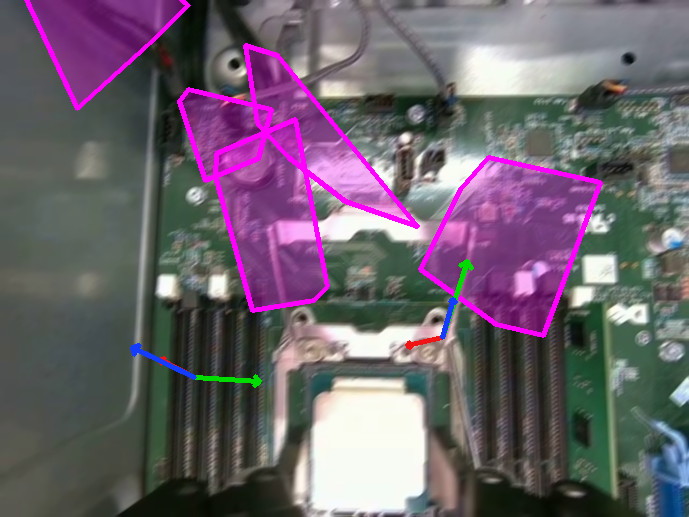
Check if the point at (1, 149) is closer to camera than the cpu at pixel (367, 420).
Yes.
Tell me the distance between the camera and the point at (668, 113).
Approximately 7.0 inches.
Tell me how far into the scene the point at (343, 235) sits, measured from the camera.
Approximately 5.0 inches.
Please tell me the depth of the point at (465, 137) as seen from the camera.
Approximately 7.1 inches.
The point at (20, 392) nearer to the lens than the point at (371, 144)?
Yes.
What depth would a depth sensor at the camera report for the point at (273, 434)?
Approximately 6.7 inches.
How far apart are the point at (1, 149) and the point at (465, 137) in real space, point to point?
Approximately 6.3 inches.
